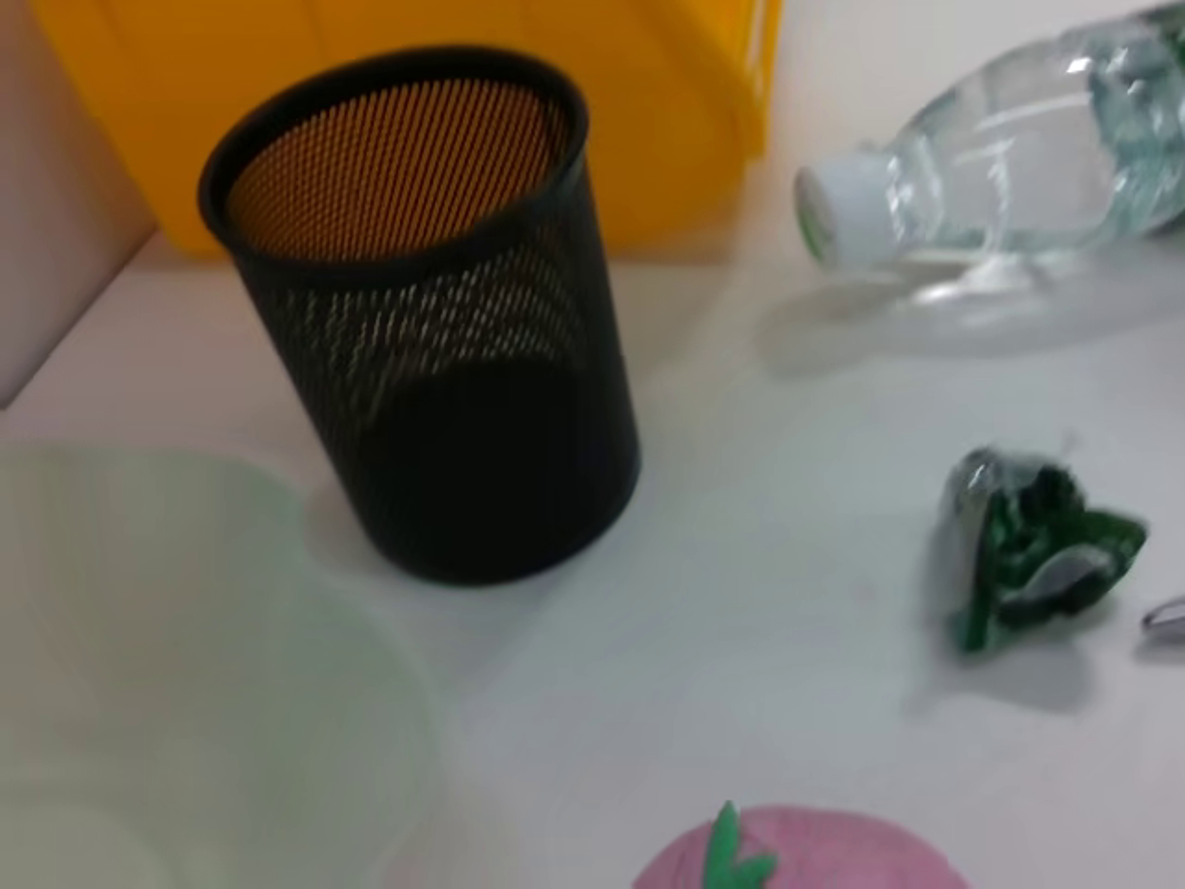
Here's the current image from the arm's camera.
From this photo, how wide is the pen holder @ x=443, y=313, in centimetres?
7.7 cm
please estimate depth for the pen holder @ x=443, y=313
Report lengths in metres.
0.225 m
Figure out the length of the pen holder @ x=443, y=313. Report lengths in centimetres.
12.8 cm
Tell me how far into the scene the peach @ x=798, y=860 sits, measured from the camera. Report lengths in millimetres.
222 mm
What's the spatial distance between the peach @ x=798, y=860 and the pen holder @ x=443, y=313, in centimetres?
12.8 cm
